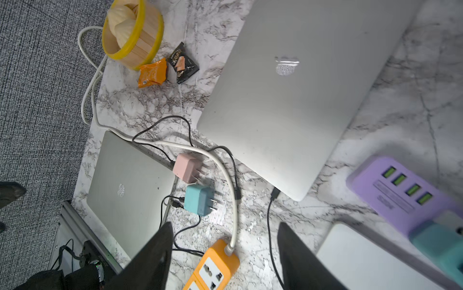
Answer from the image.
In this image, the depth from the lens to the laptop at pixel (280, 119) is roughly 243 millimetres.
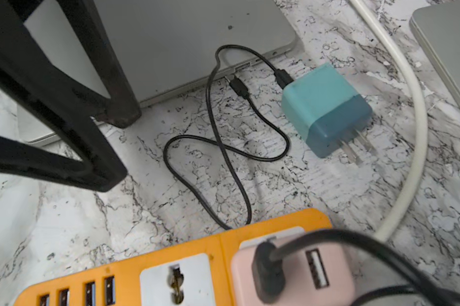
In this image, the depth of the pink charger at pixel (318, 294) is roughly 111 millimetres.
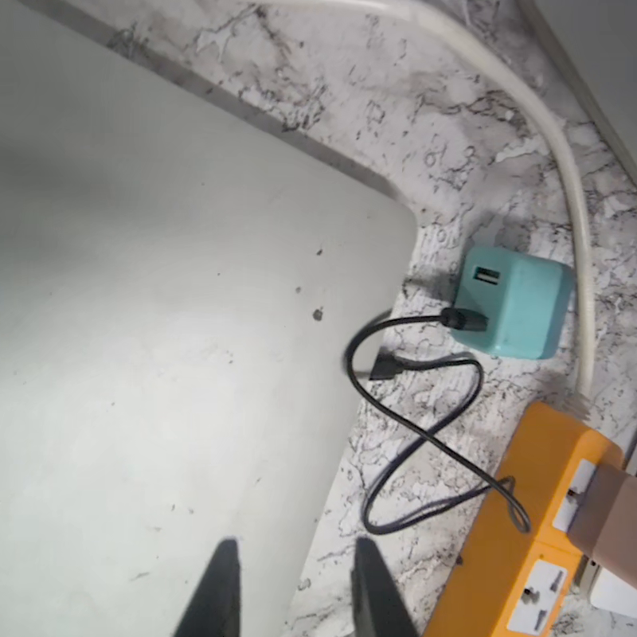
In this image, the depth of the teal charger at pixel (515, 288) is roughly 205 millimetres.
